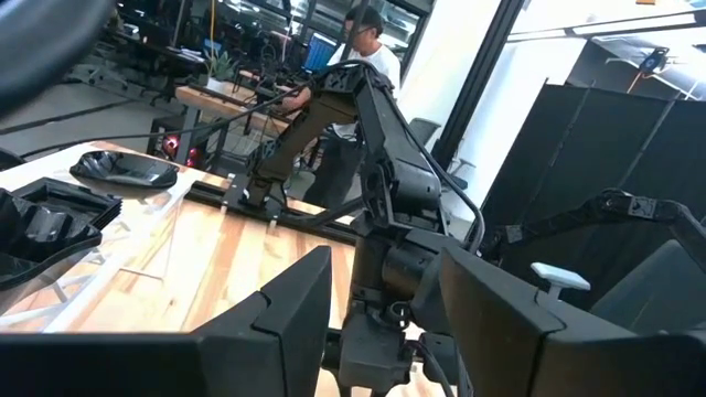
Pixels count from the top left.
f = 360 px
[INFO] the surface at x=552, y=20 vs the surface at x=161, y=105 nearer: the surface at x=552, y=20
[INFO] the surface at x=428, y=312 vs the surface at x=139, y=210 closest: the surface at x=428, y=312
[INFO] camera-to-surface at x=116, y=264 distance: 0.28 metres
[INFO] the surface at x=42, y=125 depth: 2.73 metres
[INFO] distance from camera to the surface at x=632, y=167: 1.86 metres
